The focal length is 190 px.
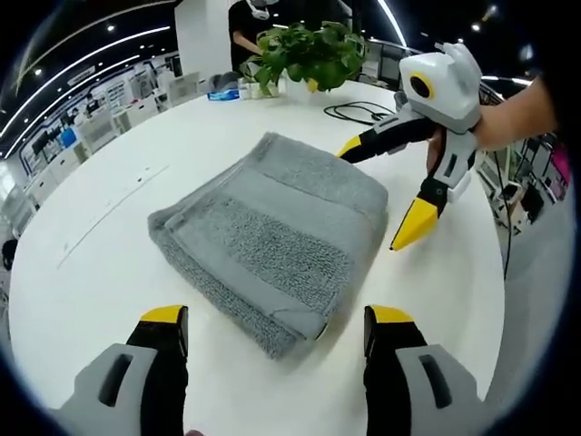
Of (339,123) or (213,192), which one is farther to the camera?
(339,123)

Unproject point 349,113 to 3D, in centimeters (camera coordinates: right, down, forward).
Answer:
(18.7, -30.8, 47.2)

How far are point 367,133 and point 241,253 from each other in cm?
20.4

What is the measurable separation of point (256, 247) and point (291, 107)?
51.5 cm

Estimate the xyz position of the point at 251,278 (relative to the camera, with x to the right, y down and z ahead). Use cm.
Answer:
(-2.2, 3.7, 11.8)

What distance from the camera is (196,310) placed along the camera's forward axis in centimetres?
13.8

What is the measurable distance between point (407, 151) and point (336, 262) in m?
0.351

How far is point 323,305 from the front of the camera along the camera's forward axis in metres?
0.105

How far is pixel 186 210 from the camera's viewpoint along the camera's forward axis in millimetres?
159

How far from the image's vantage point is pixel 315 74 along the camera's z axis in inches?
16.18

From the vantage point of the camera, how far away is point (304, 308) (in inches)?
4.08

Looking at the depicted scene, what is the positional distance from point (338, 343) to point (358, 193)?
0.131m

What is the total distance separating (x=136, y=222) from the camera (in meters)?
0.206

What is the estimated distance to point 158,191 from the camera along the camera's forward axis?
250 mm

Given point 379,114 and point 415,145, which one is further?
point 379,114

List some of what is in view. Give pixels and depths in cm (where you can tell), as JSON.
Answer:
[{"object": "cable", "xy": [351, 104]}, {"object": "potted plant", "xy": [304, 54]}, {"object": "towel", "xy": [272, 232], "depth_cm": 14.3}]

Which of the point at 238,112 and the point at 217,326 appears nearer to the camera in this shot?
the point at 217,326

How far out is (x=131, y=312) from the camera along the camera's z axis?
0.418 feet
